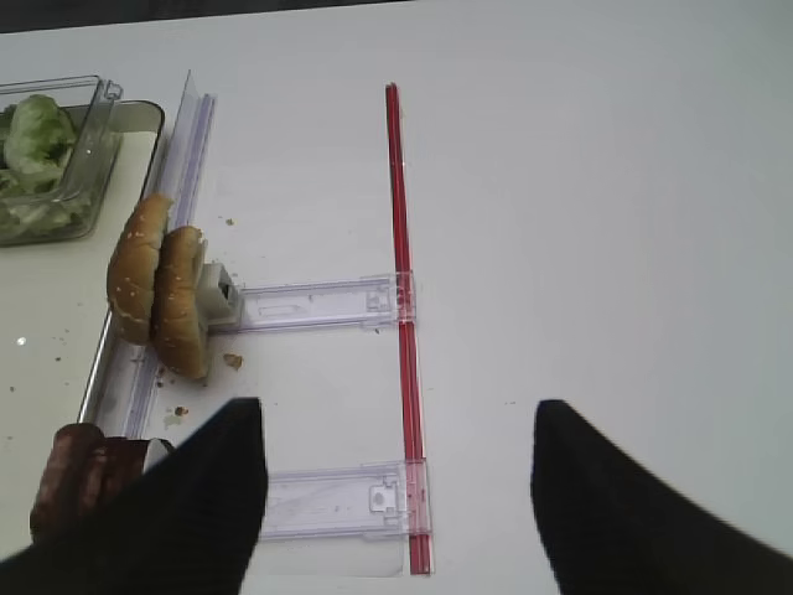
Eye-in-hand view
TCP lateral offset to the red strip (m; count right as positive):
0.009
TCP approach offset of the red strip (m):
0.210
